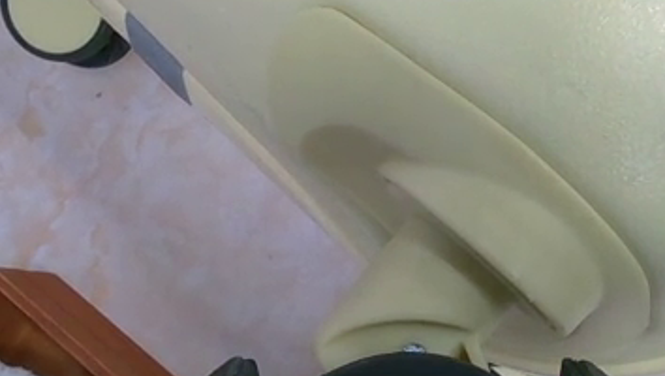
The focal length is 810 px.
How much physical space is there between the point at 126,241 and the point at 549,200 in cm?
35.5

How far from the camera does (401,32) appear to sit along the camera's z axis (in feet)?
0.428

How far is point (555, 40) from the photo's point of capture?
119 millimetres

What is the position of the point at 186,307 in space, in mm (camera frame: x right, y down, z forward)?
(-75, 63, 431)

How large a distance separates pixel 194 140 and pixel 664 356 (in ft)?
1.091

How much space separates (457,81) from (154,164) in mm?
343

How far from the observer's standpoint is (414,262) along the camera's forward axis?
0.141 metres

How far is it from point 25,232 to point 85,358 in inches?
4.34

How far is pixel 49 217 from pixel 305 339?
16.5 centimetres

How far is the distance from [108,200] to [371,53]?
0.347 m

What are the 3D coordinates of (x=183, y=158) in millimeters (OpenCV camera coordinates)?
(-78, -14, 445)

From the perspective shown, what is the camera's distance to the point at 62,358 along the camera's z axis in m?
0.429

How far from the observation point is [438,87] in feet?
0.421

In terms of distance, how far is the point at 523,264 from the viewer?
0.128 metres

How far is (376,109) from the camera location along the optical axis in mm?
140

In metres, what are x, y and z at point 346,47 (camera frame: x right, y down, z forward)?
(0.003, -0.023, 0.139)

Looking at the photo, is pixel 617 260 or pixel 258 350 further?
pixel 258 350

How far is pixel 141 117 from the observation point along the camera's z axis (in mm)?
457

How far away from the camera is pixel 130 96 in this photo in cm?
46.1

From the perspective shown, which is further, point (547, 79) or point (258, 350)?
point (258, 350)
